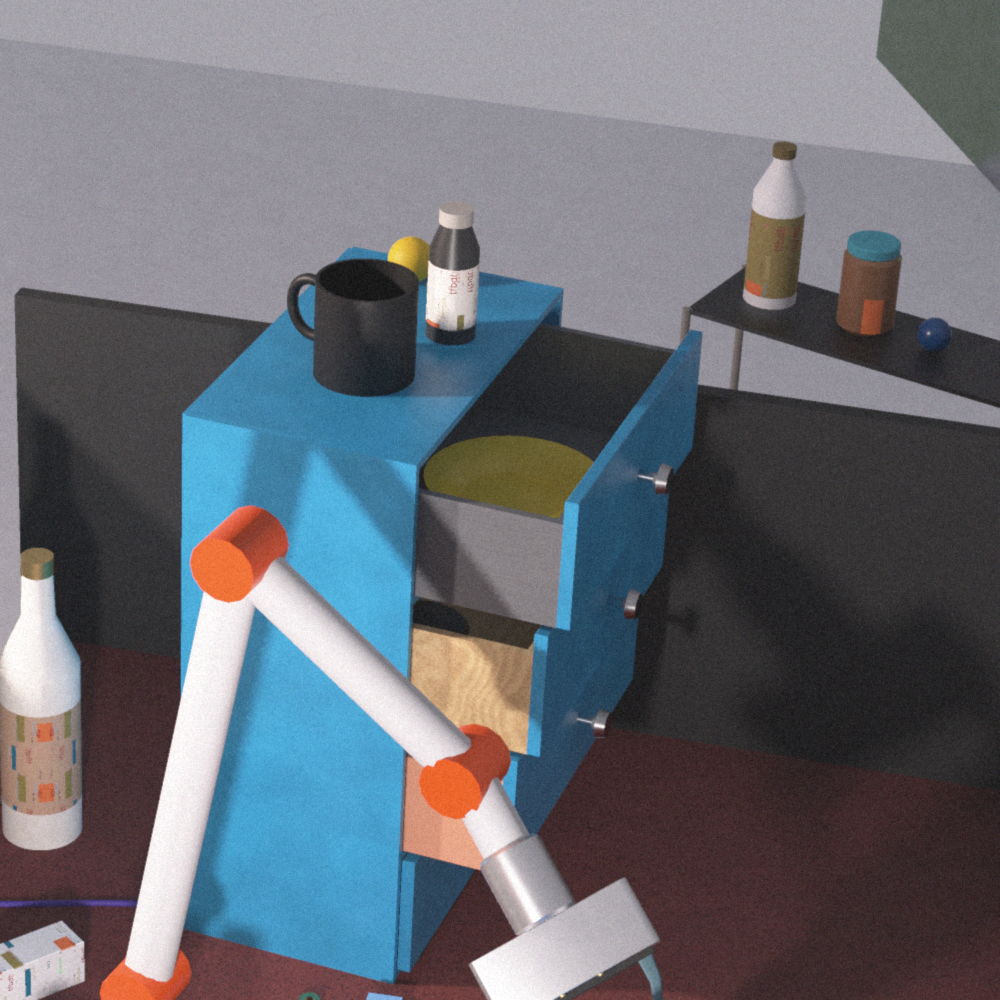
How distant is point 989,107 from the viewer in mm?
6915

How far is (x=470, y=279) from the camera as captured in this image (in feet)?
9.201

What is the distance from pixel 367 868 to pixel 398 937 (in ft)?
0.270

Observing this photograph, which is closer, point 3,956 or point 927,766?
point 3,956

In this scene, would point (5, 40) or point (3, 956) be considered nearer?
point (3, 956)

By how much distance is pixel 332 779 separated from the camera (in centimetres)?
280.5

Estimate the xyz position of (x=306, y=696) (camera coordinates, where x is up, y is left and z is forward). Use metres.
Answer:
(-0.170, 0.168, 2.774)

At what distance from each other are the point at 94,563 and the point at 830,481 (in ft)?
2.556

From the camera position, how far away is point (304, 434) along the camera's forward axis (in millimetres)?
2668

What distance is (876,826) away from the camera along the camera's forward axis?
3.147m

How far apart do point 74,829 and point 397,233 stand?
3597 mm

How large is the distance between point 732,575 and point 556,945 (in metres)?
0.741

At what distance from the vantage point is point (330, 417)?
269.7cm

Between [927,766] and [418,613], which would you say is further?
[927,766]

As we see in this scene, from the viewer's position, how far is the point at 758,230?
4.034 meters

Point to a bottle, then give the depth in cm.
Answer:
[453,277], 279.7 cm

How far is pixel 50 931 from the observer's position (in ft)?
9.367

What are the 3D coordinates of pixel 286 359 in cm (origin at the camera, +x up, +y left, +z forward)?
(12.3, 18.6, 278.9)

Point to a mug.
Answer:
[361,325]
